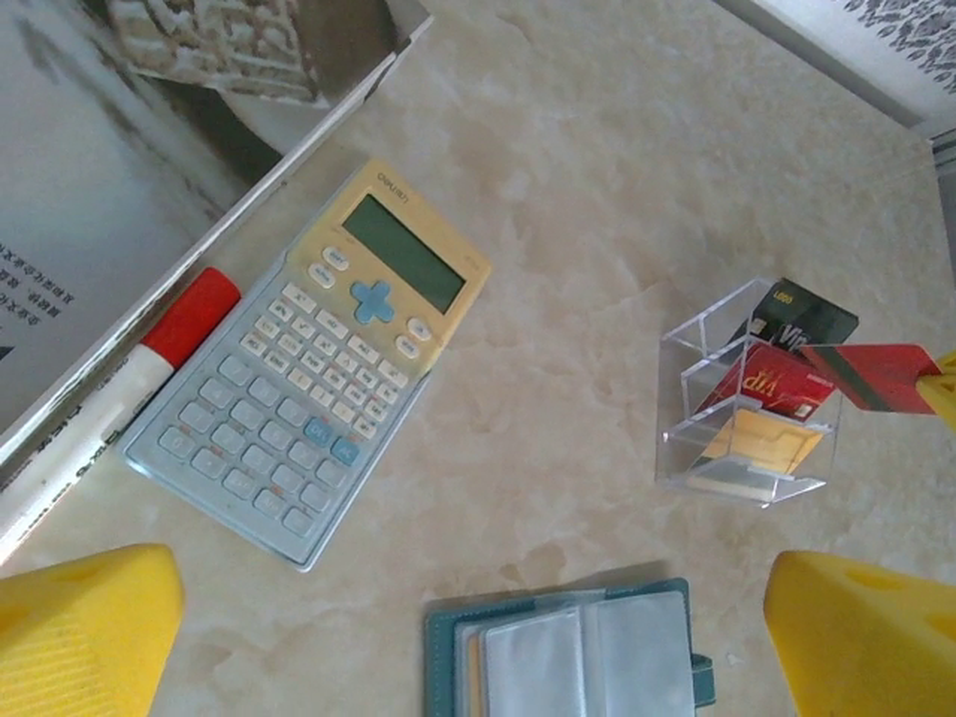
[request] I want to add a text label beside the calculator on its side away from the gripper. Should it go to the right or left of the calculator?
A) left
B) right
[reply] A
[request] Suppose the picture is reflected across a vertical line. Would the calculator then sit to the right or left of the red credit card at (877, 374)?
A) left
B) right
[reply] B
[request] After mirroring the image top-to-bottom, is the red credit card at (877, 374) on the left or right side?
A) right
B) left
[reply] A
